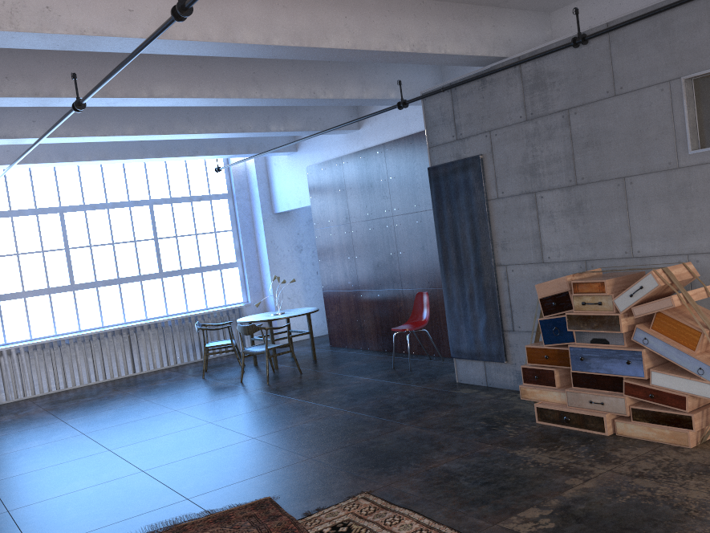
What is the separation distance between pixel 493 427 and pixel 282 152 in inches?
297

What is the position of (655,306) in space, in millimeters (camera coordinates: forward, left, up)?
(5120, -2184, -288)

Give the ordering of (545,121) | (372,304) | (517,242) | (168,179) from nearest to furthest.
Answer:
(545,121)
(517,242)
(372,304)
(168,179)

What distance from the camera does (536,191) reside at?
272 inches

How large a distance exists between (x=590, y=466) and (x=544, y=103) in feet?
11.2

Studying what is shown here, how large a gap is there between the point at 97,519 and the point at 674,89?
5529mm

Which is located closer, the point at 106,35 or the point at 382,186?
the point at 106,35

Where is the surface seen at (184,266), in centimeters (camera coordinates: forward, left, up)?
(1314, 313, -1)

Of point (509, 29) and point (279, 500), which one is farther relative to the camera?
point (509, 29)

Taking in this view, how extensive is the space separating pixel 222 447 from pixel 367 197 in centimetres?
524

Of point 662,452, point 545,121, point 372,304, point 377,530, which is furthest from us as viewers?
point 372,304

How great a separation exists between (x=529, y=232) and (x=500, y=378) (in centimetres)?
167

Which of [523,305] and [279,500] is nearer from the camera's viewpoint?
[279,500]

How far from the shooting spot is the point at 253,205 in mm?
13720

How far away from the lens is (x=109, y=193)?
40.8ft

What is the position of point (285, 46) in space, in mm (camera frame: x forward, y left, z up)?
(5954, 581, 1823)

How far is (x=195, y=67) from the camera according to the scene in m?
7.41

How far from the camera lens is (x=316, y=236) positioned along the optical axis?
12.4m

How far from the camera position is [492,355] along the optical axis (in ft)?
25.1

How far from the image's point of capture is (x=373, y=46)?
21.1 ft

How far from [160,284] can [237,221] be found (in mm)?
1919

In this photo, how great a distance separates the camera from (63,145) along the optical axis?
1042 cm

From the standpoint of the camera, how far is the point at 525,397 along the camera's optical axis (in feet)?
20.9
